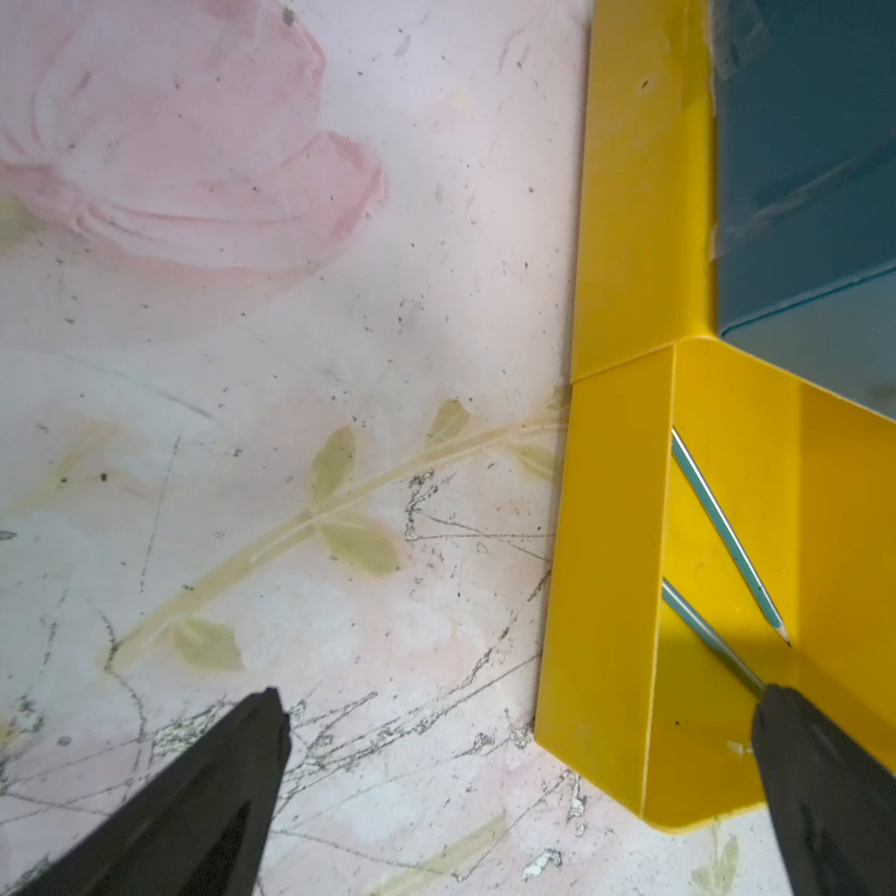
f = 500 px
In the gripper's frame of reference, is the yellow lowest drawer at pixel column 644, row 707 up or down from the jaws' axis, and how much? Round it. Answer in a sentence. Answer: You'd move 0.05 meters down.
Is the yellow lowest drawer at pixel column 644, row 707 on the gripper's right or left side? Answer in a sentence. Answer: Pretty sure it's right.
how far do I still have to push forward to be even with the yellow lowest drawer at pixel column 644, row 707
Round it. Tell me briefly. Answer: Something like 0.04 meters.
